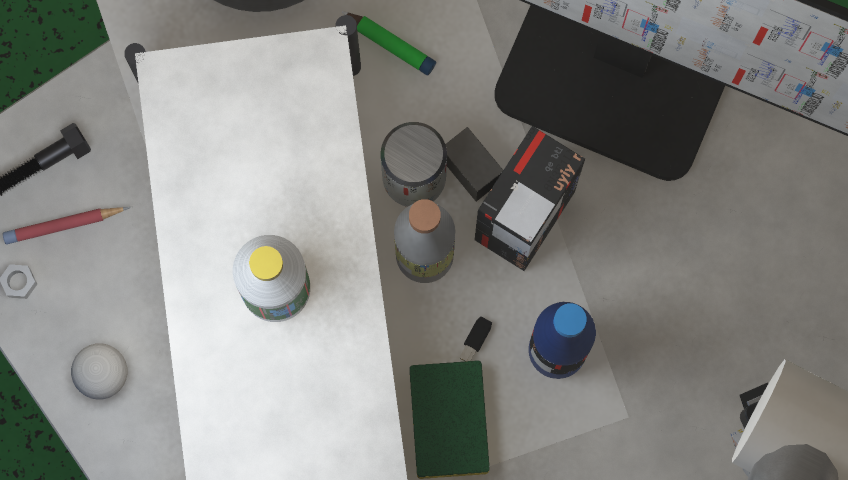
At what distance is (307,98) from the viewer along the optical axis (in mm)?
2437

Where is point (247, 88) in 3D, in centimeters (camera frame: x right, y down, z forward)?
(-17.2, -14.8, 243.9)

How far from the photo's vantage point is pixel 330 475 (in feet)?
7.79

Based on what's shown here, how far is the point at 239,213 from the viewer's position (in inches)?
95.21

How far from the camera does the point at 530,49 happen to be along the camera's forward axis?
2.61 meters

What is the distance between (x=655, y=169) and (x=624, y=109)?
0.232 feet

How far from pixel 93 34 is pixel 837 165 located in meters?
1.18

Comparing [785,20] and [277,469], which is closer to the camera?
[785,20]

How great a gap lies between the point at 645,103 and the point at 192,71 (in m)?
0.48

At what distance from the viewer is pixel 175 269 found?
7.904 feet

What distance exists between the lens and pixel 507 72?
2607 millimetres

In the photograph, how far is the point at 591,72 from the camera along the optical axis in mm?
2607

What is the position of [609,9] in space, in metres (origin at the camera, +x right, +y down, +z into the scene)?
(0.176, -0.219, 2.375)

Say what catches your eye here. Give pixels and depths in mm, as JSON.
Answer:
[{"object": "box", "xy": [528, 198], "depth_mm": 2414}, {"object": "marker", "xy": [60, 224], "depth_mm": 2578}]

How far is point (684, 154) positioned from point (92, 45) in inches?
41.82

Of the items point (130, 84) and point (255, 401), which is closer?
point (255, 401)

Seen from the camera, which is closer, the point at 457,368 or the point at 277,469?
the point at 277,469

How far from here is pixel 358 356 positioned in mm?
2395
